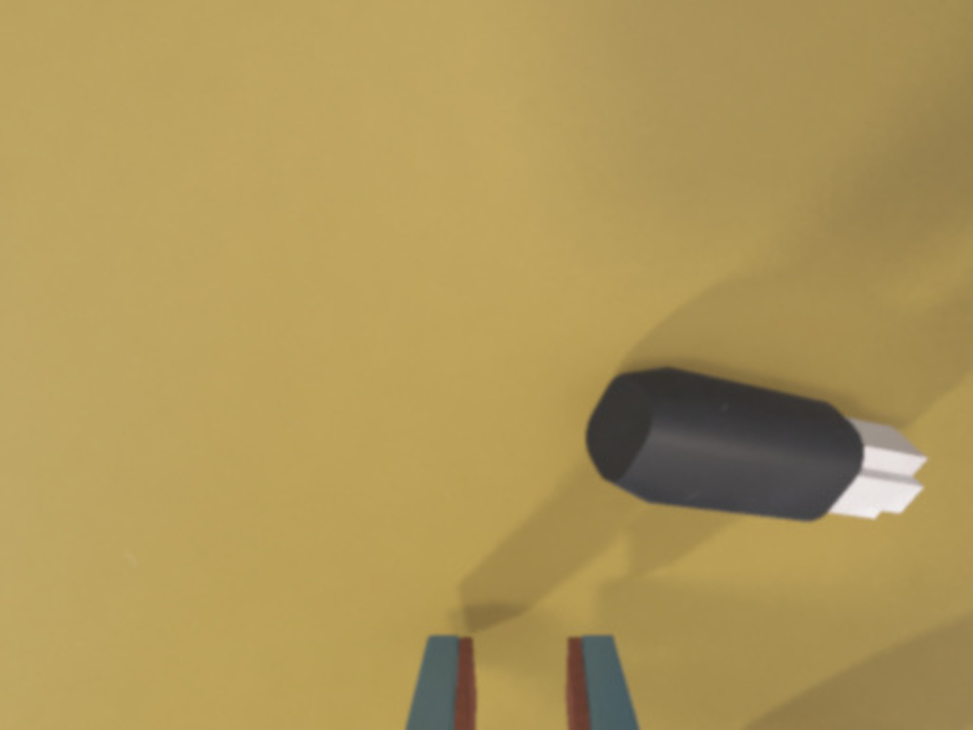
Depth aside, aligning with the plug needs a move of 2 centimetres to the right and 4 centimetres up.
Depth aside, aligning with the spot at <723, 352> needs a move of 2 centimetres to the right and 5 centimetres up.
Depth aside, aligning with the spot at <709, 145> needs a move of 2 centimetres to the right and 7 centimetres up.
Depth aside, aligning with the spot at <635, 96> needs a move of 1 centimetre to the right and 8 centimetres up.
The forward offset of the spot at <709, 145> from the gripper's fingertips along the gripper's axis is 1 centimetre.
